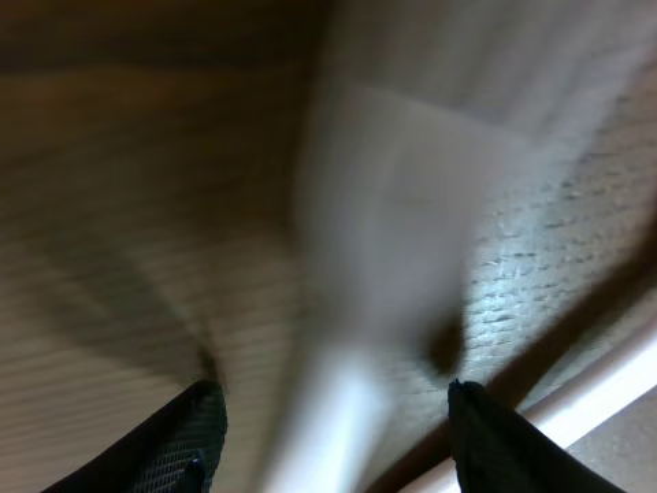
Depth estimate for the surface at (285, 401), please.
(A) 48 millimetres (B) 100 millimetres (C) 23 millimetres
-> B
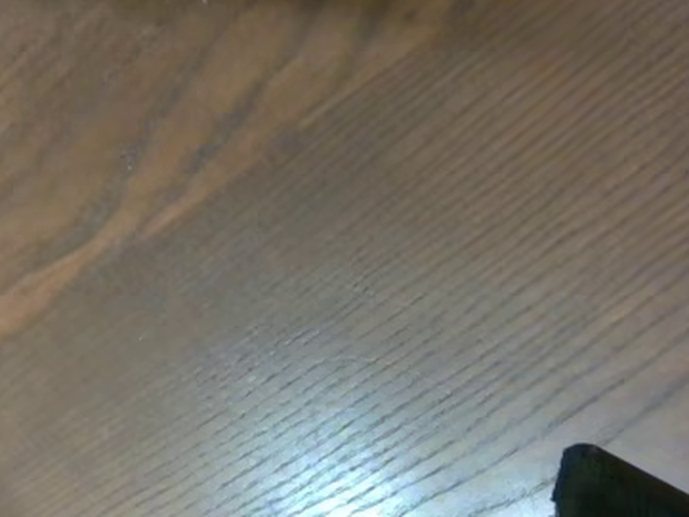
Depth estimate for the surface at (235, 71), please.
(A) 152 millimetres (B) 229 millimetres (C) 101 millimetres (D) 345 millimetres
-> B
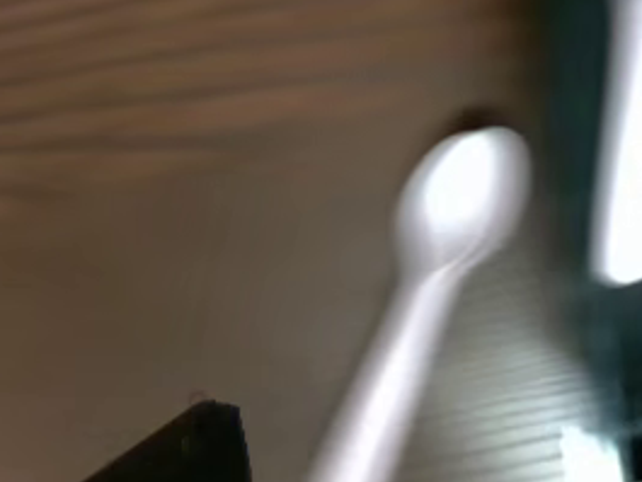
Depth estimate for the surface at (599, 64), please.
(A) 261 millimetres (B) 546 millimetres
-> A
